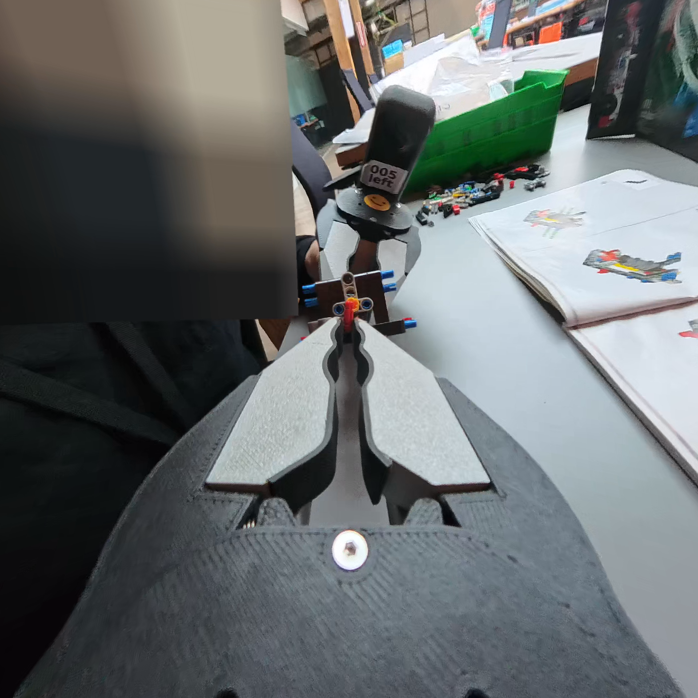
Operator: How much further from the lens than the green bin @ (491, 128) is point (494, 96)? Report lengths in metres. Return JSON.
Robot: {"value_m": 0.100}
Operator: Need depth of point (592, 240) from the camera. Report lengths in metres. Return JSON.
Robot: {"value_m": 0.294}
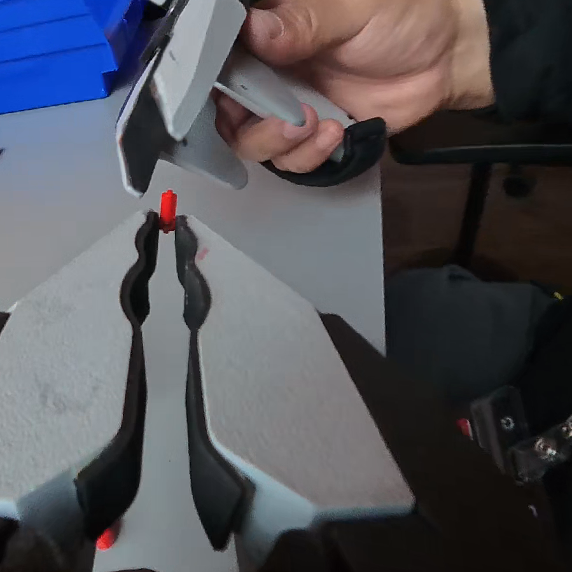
Operator: How much further from the lens than point (550, 371) is point (522, 360)? Report lengths in metres. Return JSON.
Robot: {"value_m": 0.074}
Operator: Need depth of the counter @ (34, 183) from the camera. Report lengths in metres. Return JSON.
Robot: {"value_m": 0.355}
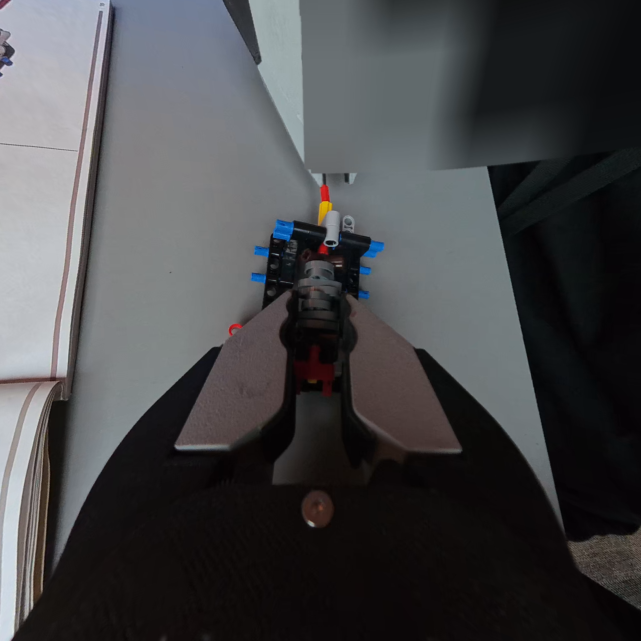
Operator: How much further from the lens than the lego assembly @ (313, 264) is point (42, 111)? Report lengths in metres. Return JSON.
Robot: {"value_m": 0.023}
Operator: Need depth of point (24, 38) from the camera. Report lengths in metres. Return JSON.
Robot: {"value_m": 0.168}
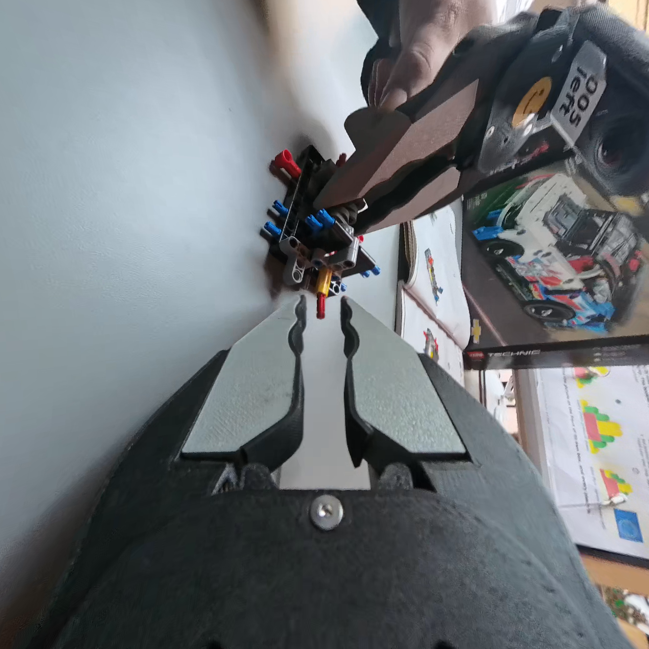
Operator: How much further from the lens than the black Technic frame assembly @ (316, 228) is the set box @ (555, 273)? Report lengths in metres. Return JSON.
Robot: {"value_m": 0.242}
Operator: Need depth of the red axle @ (320, 306) from the camera. Report lengths in metres. Return JSON.
Robot: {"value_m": 0.152}
